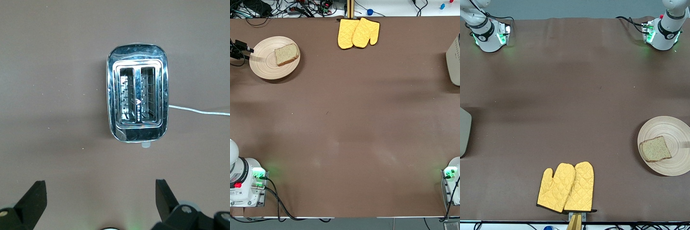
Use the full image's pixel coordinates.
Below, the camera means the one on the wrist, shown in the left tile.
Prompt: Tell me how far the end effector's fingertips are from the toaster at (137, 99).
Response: 328mm, roughly.

